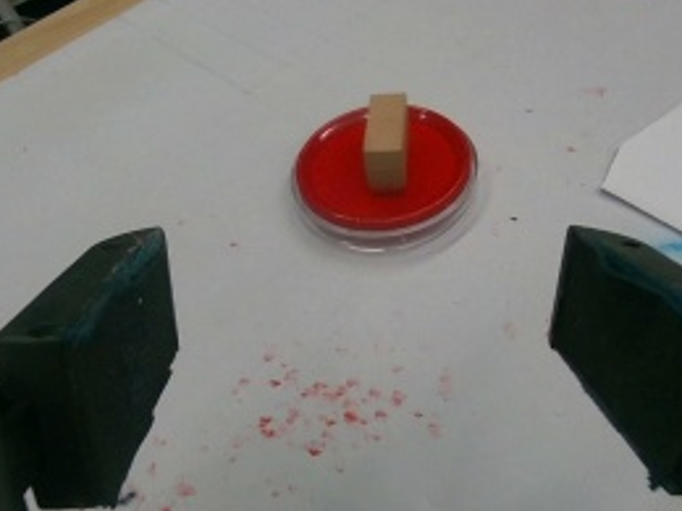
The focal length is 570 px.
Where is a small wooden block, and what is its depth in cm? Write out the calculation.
Location: (386, 113)
Edges: (385, 95), (385, 189)
Span in the image = 189 − 95 = 94 px
Actual span ≈ 3.8 cm
Distance from the camera = focal length × actual span ÷ span in the image = 570 × 3.8 ÷ 94 = 23.0 cm
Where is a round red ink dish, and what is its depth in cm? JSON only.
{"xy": [371, 221], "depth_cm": 22.7}
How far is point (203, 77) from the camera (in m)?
0.33
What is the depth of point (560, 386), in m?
0.19
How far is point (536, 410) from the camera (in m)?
0.19
